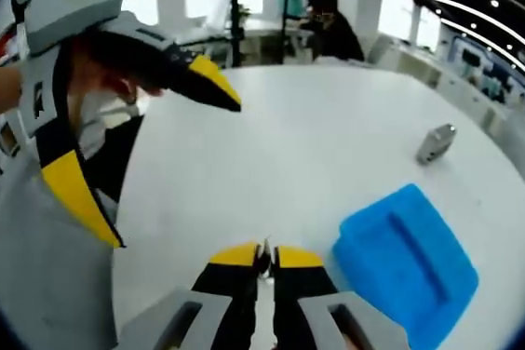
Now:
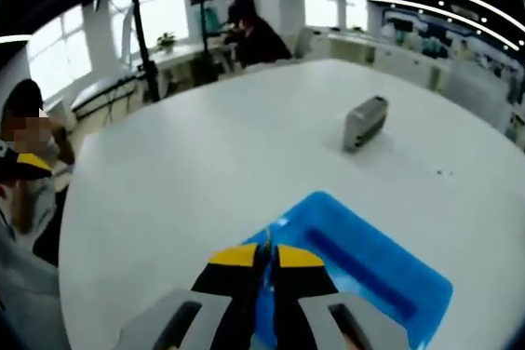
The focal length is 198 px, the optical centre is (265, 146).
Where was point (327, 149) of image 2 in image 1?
[404, 155]
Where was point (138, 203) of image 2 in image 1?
[236, 157]
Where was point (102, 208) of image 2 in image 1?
[190, 153]
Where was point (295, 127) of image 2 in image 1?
[380, 129]
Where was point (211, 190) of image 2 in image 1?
[313, 162]
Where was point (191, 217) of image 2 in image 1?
[295, 181]
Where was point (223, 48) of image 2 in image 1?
[299, 33]
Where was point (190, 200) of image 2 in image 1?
[293, 166]
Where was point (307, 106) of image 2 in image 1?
[388, 113]
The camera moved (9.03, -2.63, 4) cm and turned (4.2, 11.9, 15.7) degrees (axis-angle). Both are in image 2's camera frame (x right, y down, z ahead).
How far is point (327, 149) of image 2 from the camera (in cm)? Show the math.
In image 1: (404, 155)
Lens distortion: too large to triangulate
Depth: about 31.4 cm
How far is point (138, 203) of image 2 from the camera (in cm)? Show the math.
In image 1: (236, 157)
Lens distortion: too large to triangulate
Depth: about 23.5 cm
